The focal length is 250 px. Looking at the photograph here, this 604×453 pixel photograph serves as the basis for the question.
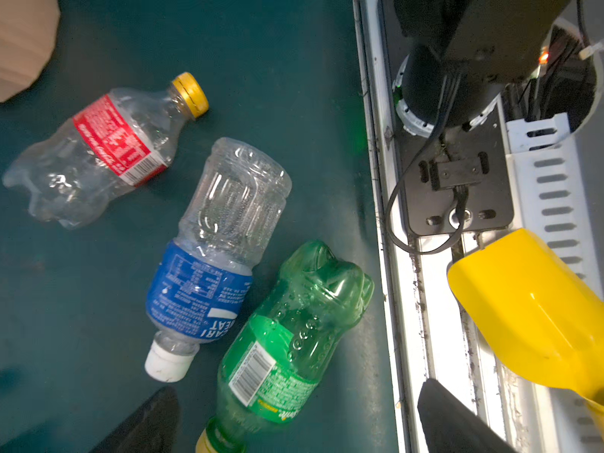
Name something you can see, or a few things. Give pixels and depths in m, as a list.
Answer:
- green bottle [289, 333]: 0.143 m
- blue-label bottle [207, 274]: 0.156 m
- red-label bottle [109, 153]: 0.188 m

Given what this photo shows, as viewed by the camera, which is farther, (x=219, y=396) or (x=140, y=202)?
(x=140, y=202)

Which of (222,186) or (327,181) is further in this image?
(327,181)

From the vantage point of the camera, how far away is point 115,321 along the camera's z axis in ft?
0.735

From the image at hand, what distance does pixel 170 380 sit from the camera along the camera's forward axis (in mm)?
168

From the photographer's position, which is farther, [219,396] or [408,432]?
[408,432]

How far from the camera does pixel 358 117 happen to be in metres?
0.223

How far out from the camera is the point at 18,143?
0.883ft

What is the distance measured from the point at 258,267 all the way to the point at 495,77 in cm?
18.4

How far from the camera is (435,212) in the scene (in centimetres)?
19.2

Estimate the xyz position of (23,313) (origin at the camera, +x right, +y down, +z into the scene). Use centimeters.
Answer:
(-27.8, 8.0, 23.8)

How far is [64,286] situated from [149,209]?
0.112 meters

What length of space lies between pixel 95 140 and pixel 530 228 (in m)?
0.322

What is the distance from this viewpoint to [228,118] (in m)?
0.240

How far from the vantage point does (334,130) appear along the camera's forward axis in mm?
224

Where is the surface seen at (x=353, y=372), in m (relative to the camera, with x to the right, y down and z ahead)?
(0.040, 0.106, 0.192)

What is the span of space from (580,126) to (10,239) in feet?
1.685

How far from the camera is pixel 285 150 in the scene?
22.8 centimetres
